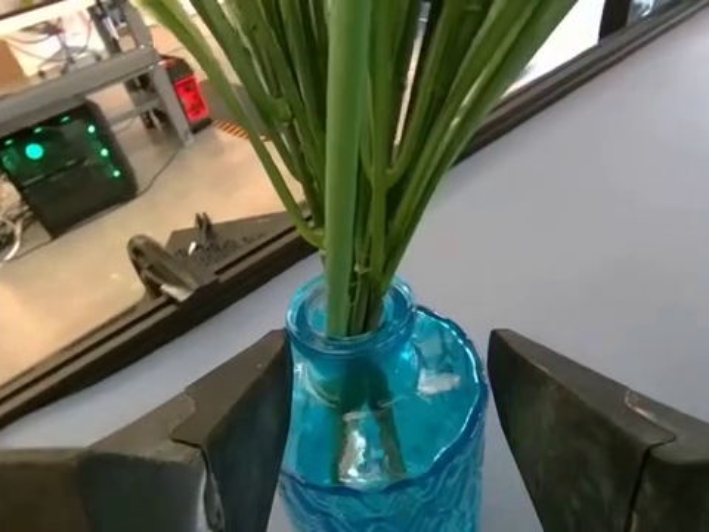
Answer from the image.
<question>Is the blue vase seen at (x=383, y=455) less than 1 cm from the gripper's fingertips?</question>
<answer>No.</answer>
